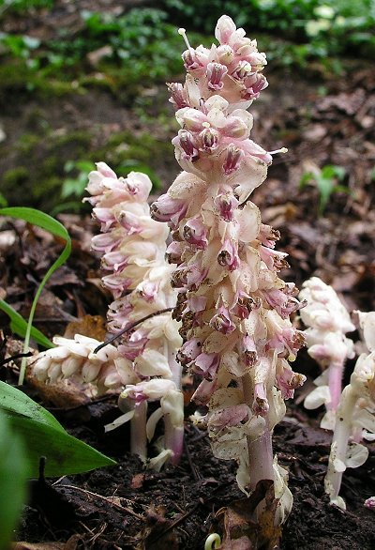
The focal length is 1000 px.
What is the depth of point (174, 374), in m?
0.340
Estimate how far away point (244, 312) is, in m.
0.279
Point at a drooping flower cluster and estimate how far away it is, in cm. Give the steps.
Position in the image: (230, 260)
Opposite edges: (218, 20), (278, 519)
Size in pixels = sqrt((278 - 218)^2 + (519 - 20)^2) = 503 px
Actual size: about 14.2 cm
Distance = focal length * actual size / size in pixels = 1000 * 14.2 / 503 = 28.2 cm
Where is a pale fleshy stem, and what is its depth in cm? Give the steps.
Position in the image: (258, 444)
Opposite edges: (247, 374), (262, 479)
Size in pixels = sqrt((262 - 247)^2 + (479 - 374)^2) = 106 px
Actual size: about 3.1 cm
Distance = focal length * actual size / size in pixels = 1000 * 3.1 / 106 = 29.2 cm
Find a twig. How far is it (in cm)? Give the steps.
Position in the image: (104, 498)
Opposite edges: (60, 485), (143, 518)
Size in pixels = sqrt((143 - 60)^2 + (518 - 485)^2) = 89 px
Actual size: about 2.8 cm
Distance = focal length * actual size / size in pixels = 1000 * 2.8 / 89 = 31.5 cm
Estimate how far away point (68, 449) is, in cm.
28.5
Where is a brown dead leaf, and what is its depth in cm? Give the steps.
Position in the image: (48, 545)
Opposite edges: (11, 547), (81, 540)
Size in pixels = sqrt((81 - 11)^2 + (547 - 540)^2) = 70 px
Actual size: about 2.0 cm
Distance = focal length * actual size / size in pixels = 1000 * 2.0 / 70 = 28.6 cm
